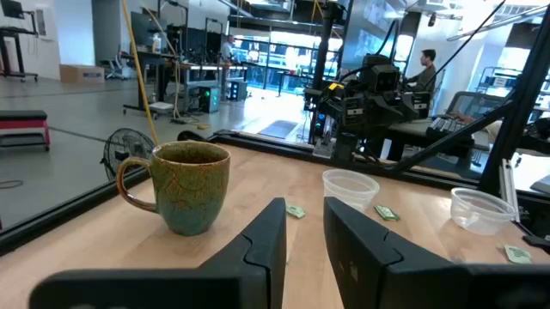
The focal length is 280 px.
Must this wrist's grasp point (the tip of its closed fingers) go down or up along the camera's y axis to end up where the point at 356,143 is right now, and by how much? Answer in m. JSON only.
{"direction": "up", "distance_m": 0.057}

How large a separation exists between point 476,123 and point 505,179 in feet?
0.487

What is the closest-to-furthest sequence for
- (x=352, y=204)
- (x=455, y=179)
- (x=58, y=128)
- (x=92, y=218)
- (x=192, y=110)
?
(x=92, y=218) → (x=352, y=204) → (x=455, y=179) → (x=58, y=128) → (x=192, y=110)

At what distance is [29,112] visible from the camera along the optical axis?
9.098ft

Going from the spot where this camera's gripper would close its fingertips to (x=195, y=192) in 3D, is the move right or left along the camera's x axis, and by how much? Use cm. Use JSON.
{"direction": "left", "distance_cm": 11.5}

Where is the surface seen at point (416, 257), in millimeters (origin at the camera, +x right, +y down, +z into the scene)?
(31, 22, 61)

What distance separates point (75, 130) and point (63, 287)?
427.5 centimetres

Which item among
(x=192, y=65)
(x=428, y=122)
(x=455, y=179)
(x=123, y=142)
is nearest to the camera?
(x=455, y=179)

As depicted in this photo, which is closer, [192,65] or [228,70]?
[192,65]

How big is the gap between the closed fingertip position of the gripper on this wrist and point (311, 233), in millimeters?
350

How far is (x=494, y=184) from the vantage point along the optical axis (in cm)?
64.6

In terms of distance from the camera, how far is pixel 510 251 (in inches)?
18.25

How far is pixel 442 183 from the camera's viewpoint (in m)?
0.723

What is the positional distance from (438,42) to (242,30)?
359.4cm

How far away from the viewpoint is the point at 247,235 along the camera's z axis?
0.073m

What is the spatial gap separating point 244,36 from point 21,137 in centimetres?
385.5

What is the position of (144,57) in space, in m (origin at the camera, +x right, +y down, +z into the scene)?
(-2.163, -1.642, 4.512)

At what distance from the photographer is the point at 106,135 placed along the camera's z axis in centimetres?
346.5

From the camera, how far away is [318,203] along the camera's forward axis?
544 mm

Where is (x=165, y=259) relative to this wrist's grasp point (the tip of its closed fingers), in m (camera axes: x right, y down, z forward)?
(-0.149, 0.108, 0.234)

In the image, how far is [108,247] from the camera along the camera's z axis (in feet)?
1.142

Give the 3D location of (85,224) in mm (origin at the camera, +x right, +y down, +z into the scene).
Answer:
(-269, 94, 386)

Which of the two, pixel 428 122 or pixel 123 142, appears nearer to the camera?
pixel 428 122

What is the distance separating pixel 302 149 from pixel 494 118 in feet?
1.570

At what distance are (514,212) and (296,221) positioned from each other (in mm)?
425

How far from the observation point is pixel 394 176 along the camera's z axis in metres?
0.741

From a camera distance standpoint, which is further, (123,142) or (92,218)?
(123,142)
